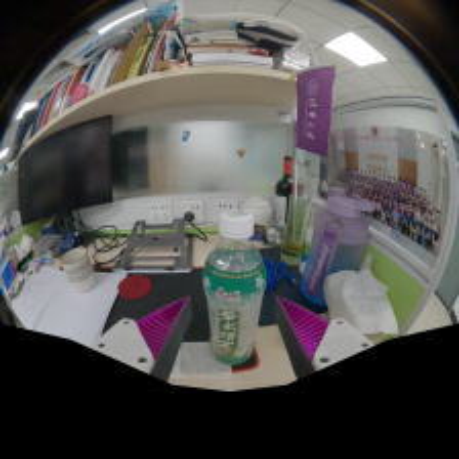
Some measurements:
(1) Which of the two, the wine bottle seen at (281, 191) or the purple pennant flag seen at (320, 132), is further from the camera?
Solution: the wine bottle
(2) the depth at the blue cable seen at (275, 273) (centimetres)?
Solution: around 41.2cm
